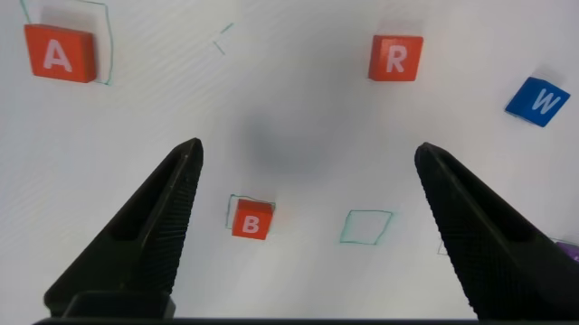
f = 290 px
From this vantage point, how far off is the spot at (257, 281)? Answer in cm. Tell me briefly.
Answer:
Maybe 29.7 cm.
Find the distance between the spot at (23, 107) and the camera. Answer in cm. Tell me briefly.
Answer:
Close to 19.9 cm.
When you look at this picture and think about how far things are from the camera, which would you say is nearer, the spot at (262, 199) or the spot at (398, 14)? Answer in a sentence.
Answer:
The spot at (398, 14) is nearer the lens.
Let me know whether the spot at (431, 88) is farther from the camera than 16 cm. (yes/no)
Answer:
yes
What's the camera depth reading for the spot at (213, 187)? Answer in cm. Tell me briefly.
Answer:
Roughly 24.3 cm from the viewpoint.
